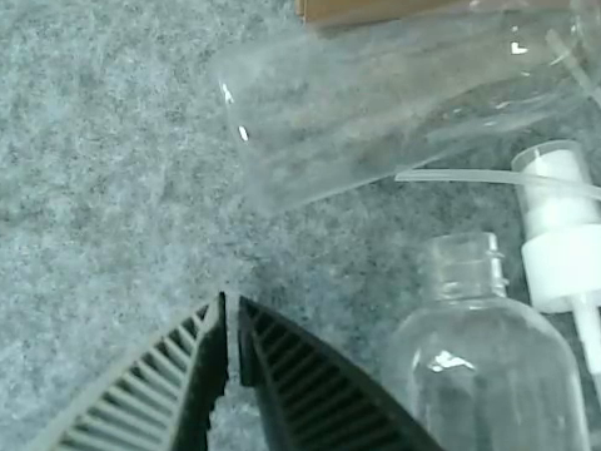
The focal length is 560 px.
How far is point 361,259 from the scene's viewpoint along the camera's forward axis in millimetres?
178

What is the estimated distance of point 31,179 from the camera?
0.190 meters

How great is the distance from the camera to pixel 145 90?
0.196 meters

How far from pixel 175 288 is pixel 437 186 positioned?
89mm

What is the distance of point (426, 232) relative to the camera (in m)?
0.178

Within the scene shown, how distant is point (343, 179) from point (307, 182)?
0.038 feet

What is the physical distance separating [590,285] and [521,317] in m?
0.020

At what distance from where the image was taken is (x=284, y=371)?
113mm

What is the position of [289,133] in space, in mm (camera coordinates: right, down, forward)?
(-3, -28, 174)

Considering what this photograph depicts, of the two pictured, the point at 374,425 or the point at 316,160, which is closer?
the point at 374,425

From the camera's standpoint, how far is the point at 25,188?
19.0 centimetres

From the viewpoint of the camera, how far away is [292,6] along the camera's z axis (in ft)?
0.658

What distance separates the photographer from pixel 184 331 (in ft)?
0.410

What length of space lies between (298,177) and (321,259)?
2.7 cm

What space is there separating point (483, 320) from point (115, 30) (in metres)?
0.156

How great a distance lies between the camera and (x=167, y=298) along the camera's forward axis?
178 millimetres

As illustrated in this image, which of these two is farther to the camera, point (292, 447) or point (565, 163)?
point (565, 163)

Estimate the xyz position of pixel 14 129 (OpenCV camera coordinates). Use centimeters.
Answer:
(-9.9, -3.3, 19.5)

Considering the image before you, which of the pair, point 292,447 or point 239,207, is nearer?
point 292,447

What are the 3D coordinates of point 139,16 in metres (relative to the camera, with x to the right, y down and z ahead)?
(-0.057, -0.074, 0.203)

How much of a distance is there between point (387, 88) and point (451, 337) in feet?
0.246
